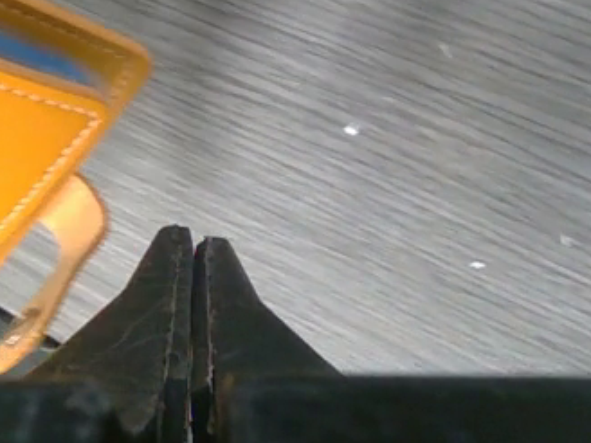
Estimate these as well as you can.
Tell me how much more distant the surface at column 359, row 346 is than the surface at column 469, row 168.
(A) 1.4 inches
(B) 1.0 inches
(A)
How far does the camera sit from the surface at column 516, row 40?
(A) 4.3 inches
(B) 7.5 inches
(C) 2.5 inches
(B)
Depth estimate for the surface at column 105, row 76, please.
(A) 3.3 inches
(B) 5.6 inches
(B)
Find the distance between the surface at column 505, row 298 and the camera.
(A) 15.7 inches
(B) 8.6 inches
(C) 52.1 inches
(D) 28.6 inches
(B)
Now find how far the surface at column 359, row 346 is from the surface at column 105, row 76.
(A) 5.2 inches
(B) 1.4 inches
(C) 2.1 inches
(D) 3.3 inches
(A)
